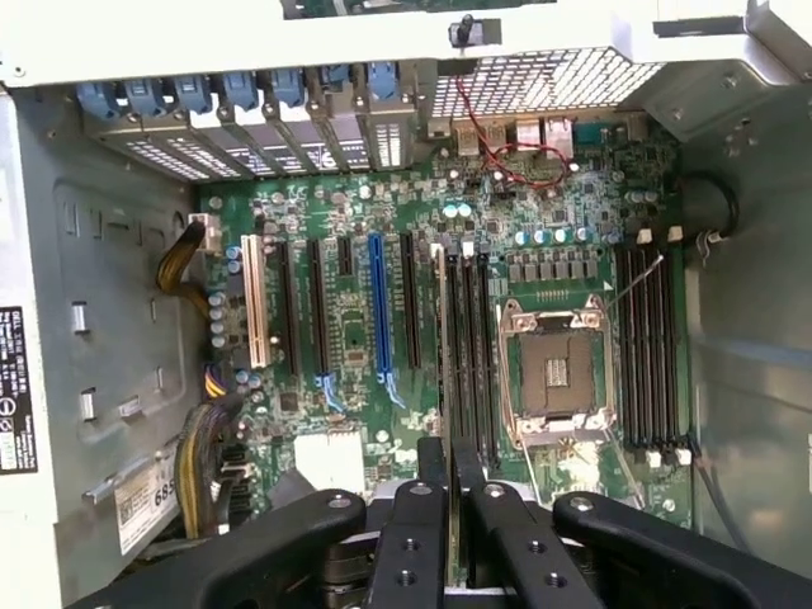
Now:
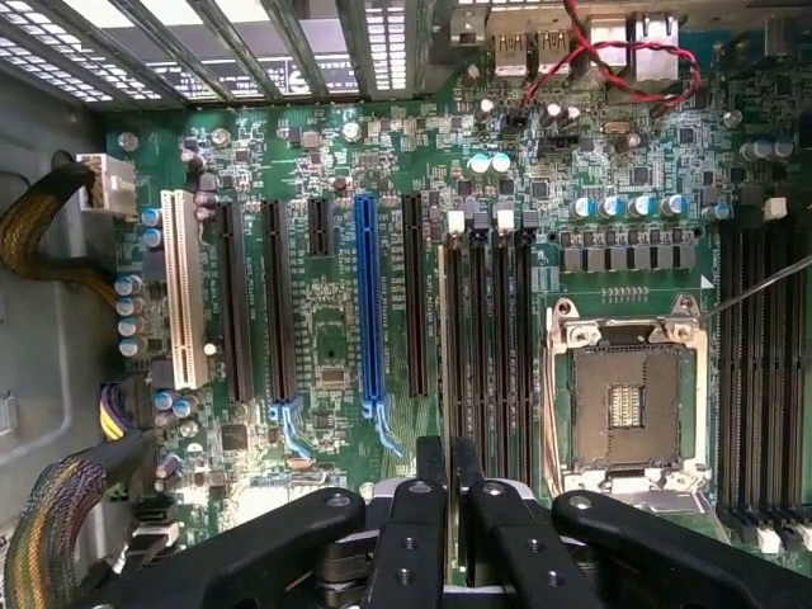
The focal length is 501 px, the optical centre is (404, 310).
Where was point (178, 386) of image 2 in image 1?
[253, 365]
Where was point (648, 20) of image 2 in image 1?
[552, 122]
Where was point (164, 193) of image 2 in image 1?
[243, 237]
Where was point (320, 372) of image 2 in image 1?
[347, 354]
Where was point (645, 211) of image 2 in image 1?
[562, 239]
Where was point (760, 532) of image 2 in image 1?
[648, 453]
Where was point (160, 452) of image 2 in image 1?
[240, 412]
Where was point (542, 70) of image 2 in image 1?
[489, 150]
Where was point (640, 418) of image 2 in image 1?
[566, 380]
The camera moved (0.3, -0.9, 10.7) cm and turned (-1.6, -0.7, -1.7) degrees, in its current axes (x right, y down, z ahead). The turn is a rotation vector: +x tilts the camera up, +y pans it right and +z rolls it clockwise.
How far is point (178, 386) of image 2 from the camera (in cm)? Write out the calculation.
Match in image 1: (253, 365)
Lens distortion: small
With the camera's turn undone = (253, 365) rotated by (1.6, 0.7, 1.7) degrees = (259, 346)
Shift in x = 259 - 178 = 81 px
Pixels from centre = 259 - 404 = -145 px
Depth = (focal length * move right - pixels from centre * move ahead) / shift = (501 * 0.3 - (-145) * 10.7) / 81 = (150.3 - (-1551.5)) / 81 = 1701.8 / 81 = 21.0 cm
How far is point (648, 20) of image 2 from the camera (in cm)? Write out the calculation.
Match in image 1: (552, 122)
Lens distortion: small
With the camera's turn undone = (552, 122) rotated by (1.6, 0.7, 1.7) degrees = (566, 110)
Shift in y = 110 - 20 = 90 px
Pixels from centre = 110 - 310 = -200 px
Depth = (focal length * move down - pixels from centre * move ahead) / shift = (501 * (-0.9) - (-200) * 10.7) / 90 = (-450.9 - (-2140)) / 90 = 1689.1 / 90 = 18.8 cm
